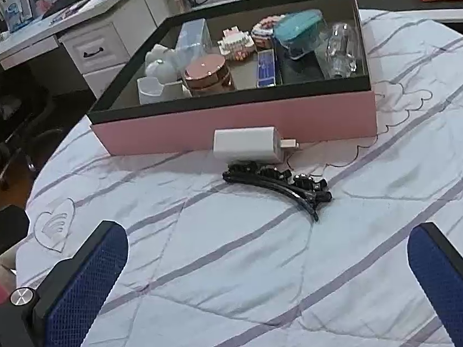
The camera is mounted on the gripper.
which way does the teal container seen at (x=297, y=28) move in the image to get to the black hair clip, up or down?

down

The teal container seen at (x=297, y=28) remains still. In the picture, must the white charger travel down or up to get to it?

up

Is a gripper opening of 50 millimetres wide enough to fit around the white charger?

yep

